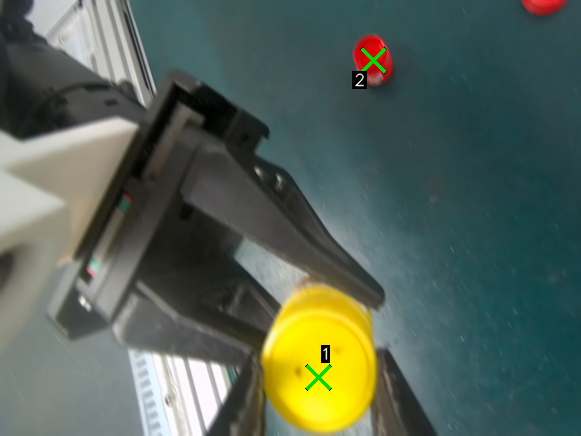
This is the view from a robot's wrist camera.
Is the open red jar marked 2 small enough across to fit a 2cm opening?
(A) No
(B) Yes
(A)

